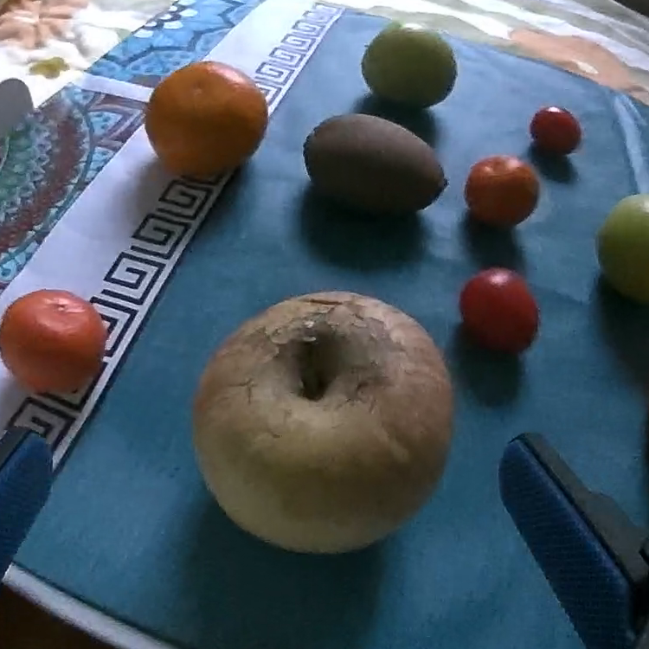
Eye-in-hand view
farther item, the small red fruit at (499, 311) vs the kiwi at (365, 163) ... kiwi
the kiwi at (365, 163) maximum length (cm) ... 6.4
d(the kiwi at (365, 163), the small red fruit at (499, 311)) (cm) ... 8.4
